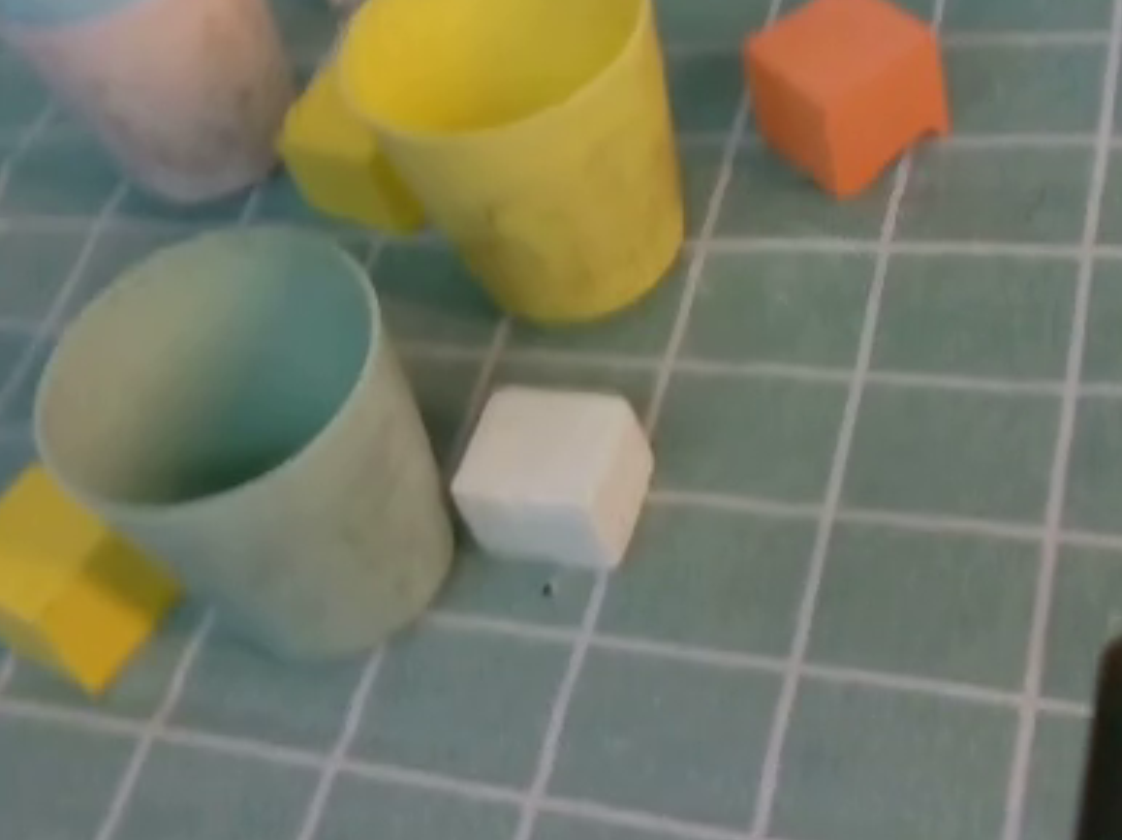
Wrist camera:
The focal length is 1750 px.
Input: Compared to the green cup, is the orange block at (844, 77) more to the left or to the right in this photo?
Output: right
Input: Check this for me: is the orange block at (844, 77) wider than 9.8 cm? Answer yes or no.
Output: no
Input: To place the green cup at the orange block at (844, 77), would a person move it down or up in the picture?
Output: up
